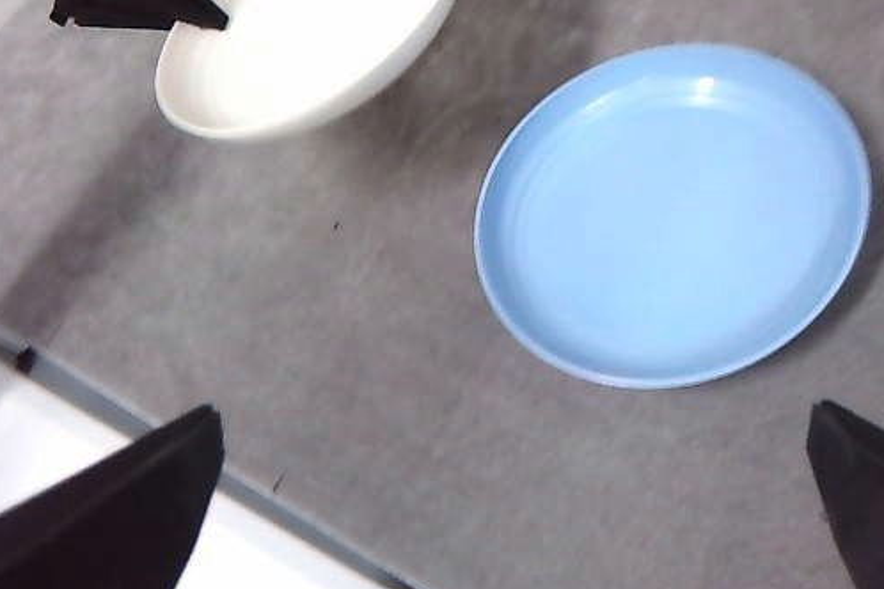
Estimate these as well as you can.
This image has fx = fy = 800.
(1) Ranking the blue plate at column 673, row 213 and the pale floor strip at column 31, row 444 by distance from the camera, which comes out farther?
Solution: pale floor strip
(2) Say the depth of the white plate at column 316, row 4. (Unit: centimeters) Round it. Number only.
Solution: 48
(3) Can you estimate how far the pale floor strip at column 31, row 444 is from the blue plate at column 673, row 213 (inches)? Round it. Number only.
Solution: 16
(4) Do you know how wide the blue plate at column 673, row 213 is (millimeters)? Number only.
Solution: 198
